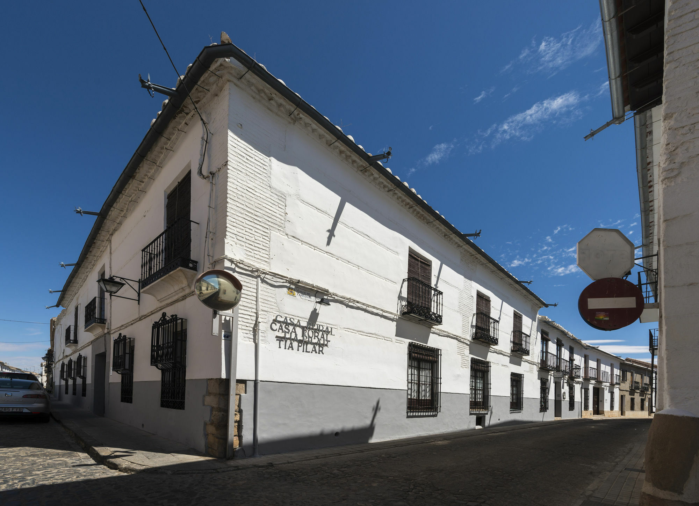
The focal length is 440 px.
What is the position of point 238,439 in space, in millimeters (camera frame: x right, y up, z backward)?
(-1546, -2592, -6055)

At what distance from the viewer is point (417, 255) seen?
11406 mm

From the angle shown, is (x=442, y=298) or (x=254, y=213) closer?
(x=254, y=213)

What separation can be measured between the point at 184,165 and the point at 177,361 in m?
3.57

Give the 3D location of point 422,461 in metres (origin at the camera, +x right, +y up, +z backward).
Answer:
(1.07, -3.07, -6.41)

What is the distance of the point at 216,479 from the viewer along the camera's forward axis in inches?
195

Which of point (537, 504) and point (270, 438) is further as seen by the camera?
point (270, 438)

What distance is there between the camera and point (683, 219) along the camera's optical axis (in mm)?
3514

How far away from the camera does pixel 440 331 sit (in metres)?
11.7

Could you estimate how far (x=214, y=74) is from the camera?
6.84 m

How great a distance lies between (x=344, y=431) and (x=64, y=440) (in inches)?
198

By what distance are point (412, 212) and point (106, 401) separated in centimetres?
958

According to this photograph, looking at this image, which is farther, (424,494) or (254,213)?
(254,213)

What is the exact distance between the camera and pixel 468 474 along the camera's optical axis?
18.3 feet

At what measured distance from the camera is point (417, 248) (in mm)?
11391

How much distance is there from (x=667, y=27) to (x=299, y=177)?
218 inches

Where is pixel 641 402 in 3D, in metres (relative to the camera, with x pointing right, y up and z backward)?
(25.69, -13.18, -38.31)

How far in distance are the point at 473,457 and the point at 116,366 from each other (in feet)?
27.3

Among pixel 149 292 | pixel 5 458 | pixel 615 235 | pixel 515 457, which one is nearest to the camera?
pixel 615 235

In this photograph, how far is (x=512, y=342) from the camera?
663 inches

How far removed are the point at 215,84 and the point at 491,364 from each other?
12179mm

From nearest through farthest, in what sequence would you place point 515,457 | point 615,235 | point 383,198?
point 615,235 → point 515,457 → point 383,198

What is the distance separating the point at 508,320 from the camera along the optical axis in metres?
16.9
